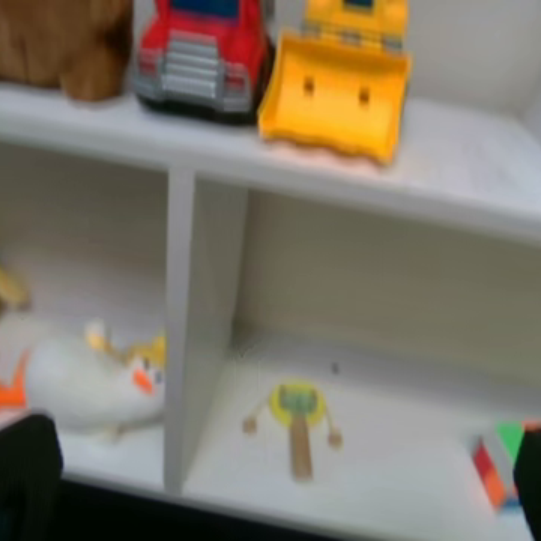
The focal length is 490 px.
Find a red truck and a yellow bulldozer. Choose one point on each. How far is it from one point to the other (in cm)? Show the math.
Red truck: at (208, 53), depth: about 26.7 cm
Yellow bulldozer: at (341, 81), depth: about 27.8 cm
Difference across the image: about 7.5 cm
Depth difference = 27.8 - 26.7 = 1.1 cm
Straight-line distance = sqrt(difference across the image^2 + depth difference^2) = sqrt(7.5^2 + 1.1^2) = 7.6 cm
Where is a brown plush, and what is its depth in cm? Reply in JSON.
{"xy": [42, 38], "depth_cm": 27.0}
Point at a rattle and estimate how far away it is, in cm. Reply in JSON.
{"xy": [296, 421], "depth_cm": 44.3}
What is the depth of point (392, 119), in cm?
27.6
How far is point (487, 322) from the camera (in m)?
0.51
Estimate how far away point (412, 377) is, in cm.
51.6
